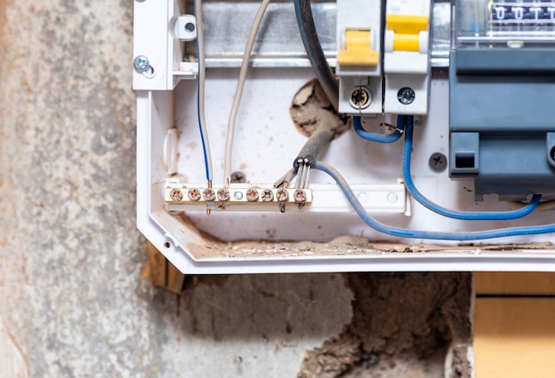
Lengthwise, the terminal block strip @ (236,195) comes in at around 6 centimetres.
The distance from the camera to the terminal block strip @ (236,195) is 43 centimetres.
